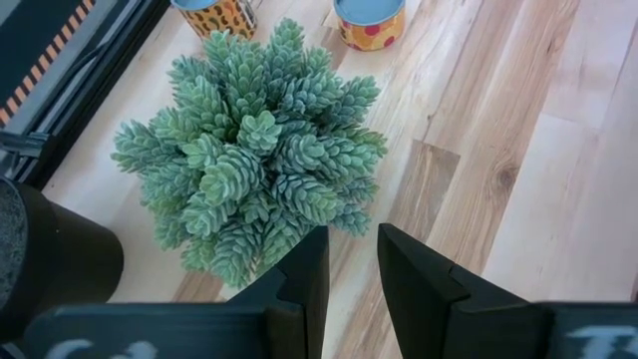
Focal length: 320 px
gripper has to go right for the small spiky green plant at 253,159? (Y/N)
N

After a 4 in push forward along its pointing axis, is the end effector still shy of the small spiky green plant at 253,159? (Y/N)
N

